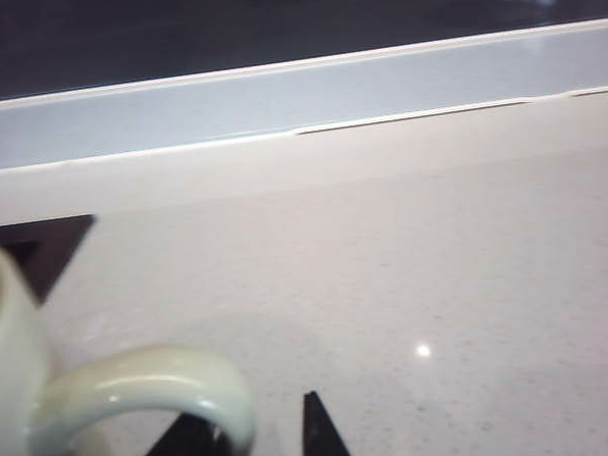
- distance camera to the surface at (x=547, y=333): 0.18 m
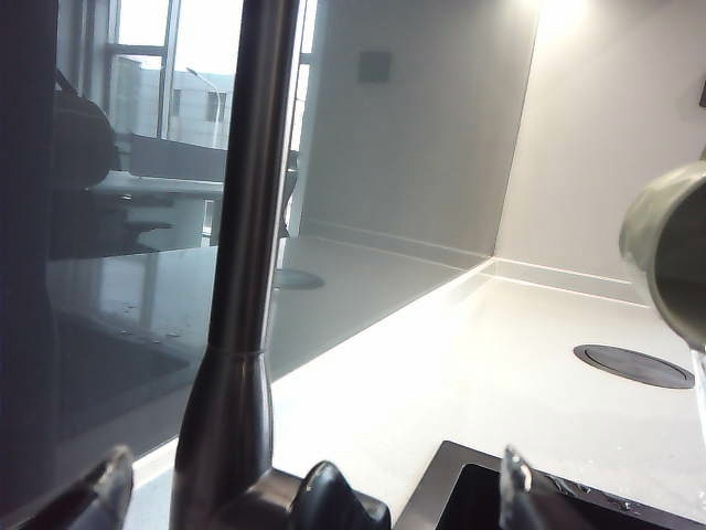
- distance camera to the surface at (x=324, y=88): 0.42 m
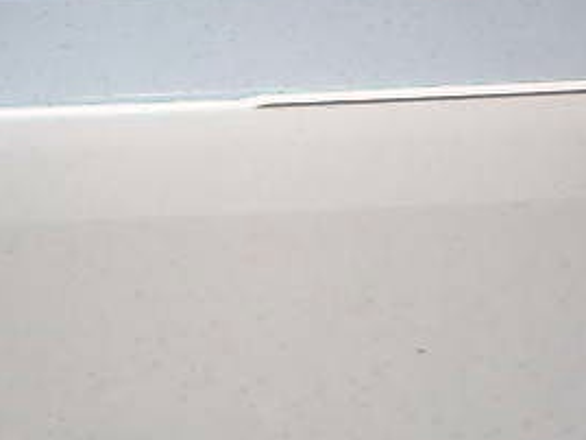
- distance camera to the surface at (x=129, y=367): 0.25 m
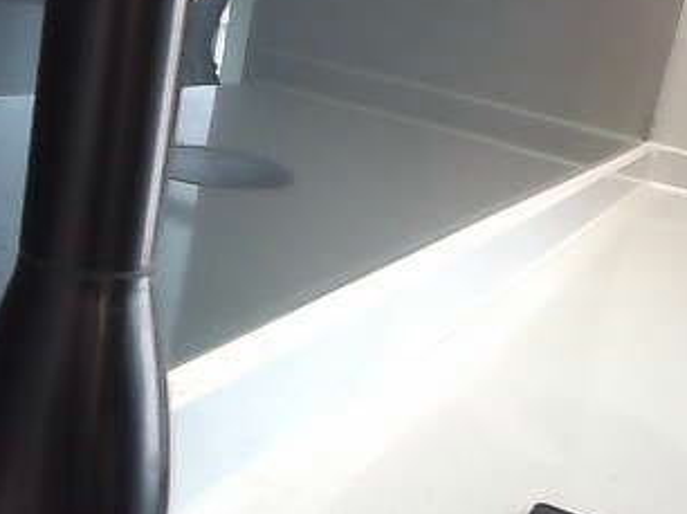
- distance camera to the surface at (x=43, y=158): 0.17 m
